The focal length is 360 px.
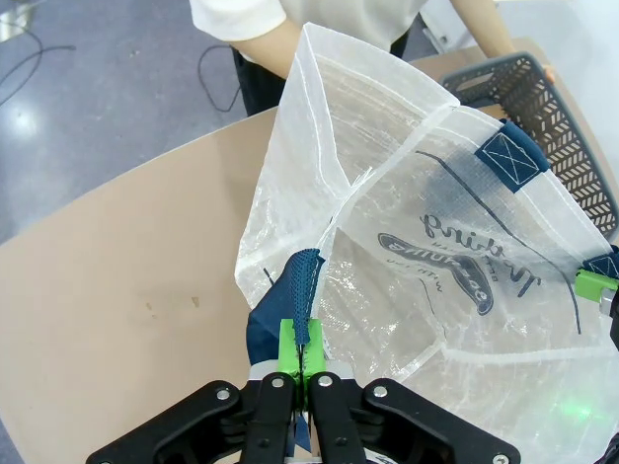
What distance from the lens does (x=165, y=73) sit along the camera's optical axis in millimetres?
1380

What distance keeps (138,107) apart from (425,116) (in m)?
1.459

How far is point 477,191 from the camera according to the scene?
0.727ft

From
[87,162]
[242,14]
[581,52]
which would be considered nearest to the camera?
[242,14]

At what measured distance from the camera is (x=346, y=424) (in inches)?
3.28

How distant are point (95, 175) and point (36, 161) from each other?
338 mm

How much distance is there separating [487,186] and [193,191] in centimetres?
34.7

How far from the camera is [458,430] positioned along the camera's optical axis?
0.257ft

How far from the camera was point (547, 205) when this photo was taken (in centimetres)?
19.3

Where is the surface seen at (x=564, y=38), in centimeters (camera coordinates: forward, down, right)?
(96.1, -73.7, 96.3)

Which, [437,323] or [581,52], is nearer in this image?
[437,323]

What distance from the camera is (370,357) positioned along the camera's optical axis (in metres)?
0.414

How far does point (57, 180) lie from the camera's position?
3.974ft

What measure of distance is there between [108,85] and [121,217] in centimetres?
129.5

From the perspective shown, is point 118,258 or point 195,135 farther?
point 195,135

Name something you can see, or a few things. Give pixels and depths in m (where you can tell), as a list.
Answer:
- tan table [121, 261]: 0.404 m
- shopping bag [388, 192]
- dark blue strap handle [301, 281]: 0.139 m
- grey lattice basket [556, 114]: 0.396 m

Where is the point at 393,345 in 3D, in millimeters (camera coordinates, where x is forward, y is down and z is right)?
(422, 140, 105)

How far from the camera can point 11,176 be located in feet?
3.858
